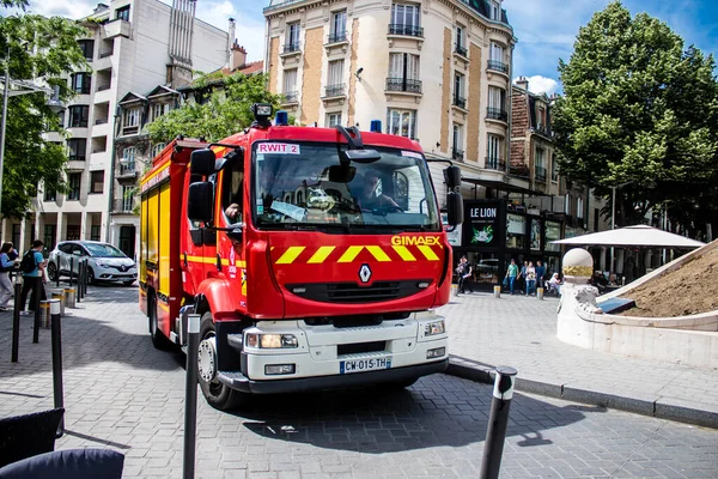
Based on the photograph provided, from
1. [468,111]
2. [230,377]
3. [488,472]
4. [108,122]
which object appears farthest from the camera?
[108,122]

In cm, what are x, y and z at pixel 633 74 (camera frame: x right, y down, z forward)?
(1312, -786, 2691)

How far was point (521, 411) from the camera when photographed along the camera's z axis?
19.3 ft

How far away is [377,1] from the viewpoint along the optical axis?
2873 cm

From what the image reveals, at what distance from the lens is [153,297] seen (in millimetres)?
8953

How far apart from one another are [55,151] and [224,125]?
6.51 meters

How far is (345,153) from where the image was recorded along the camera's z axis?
553cm

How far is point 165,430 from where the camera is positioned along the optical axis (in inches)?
197

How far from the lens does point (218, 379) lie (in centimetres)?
523

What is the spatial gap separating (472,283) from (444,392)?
22844 millimetres

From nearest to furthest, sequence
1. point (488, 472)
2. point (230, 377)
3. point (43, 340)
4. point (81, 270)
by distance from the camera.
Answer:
1. point (488, 472)
2. point (230, 377)
3. point (43, 340)
4. point (81, 270)

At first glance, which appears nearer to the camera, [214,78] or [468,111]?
[214,78]

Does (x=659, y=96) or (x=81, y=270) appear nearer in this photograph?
(x=81, y=270)

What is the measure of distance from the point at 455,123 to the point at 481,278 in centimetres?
852

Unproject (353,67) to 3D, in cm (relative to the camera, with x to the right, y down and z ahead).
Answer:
(-28, -891, 2922)

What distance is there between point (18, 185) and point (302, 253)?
20435 mm

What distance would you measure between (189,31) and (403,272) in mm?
44985

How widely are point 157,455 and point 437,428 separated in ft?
8.05

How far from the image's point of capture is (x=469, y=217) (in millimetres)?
29938

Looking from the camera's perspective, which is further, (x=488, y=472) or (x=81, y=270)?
(x=81, y=270)

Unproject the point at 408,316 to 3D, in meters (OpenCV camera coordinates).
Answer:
(0.50, 0.77, 5.64)

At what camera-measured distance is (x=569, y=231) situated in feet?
128

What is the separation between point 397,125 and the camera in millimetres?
28734
